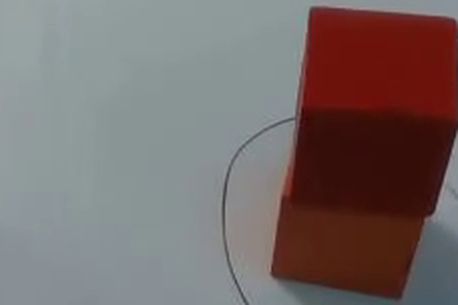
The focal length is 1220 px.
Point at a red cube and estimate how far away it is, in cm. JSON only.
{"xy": [376, 123], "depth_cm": 39.3}
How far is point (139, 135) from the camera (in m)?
0.527
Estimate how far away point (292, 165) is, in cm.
42.0
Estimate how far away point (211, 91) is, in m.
0.543
